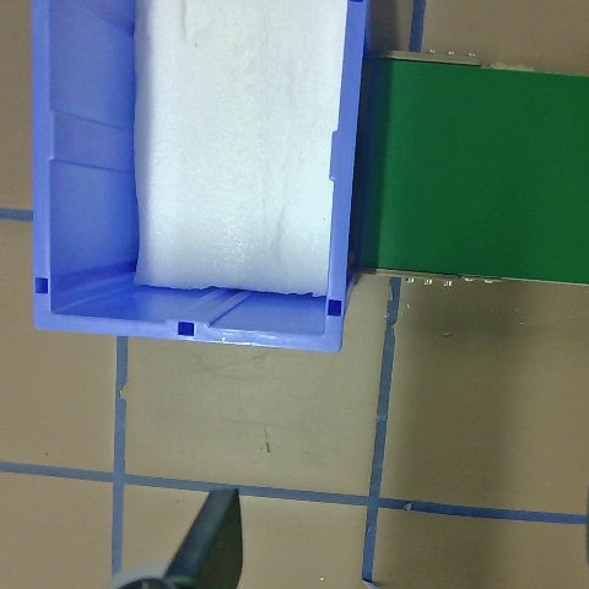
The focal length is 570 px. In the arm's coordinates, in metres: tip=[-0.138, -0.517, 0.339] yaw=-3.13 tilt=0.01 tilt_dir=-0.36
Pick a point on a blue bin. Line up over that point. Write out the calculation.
Blue bin: at (87, 293)
Where the gripper would land: (386, 318)
Offset right in the image ≈ -0.216 m
Offset up in the image ≈ 0.038 m
Image right, in the arm's axes = (cos(yaw), sin(yaw)) = (cos(-3.13), sin(-3.13)) = (-1.000, -0.012)
Image up, in the arm's axes = (-sin(yaw), cos(yaw)) = (0.012, -1.000)
Move = offset right × image right + offset up × image up = -0.216 × (-1.000, -0.012) + 0.038 × (0.012, -1.000) = (0.216, -0.035) m
Goal = tip + move = (-0.138, -0.517) + (0.216, -0.035) = (0.078, -0.552) m
Length of the move = √(0.216² + (-0.035)²) = 0.219 m
Lined up to begin with (within 0.02 m)? 0.219 ≥ 0.02, so no
